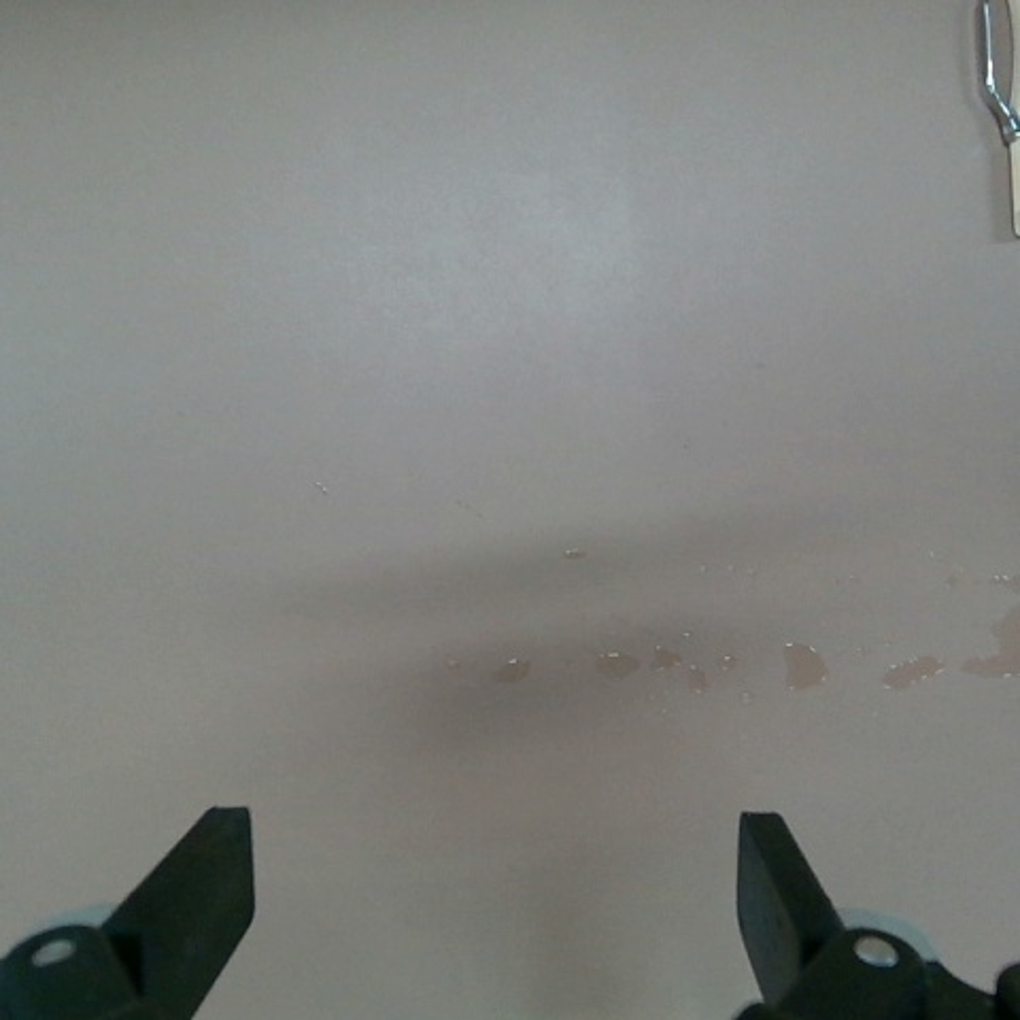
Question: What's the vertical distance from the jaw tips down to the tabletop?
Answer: I'd estimate 16.2 inches.

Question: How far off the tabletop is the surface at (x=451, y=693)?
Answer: It's 0.0 inches up.

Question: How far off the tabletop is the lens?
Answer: The camera is at 22.2 inches.

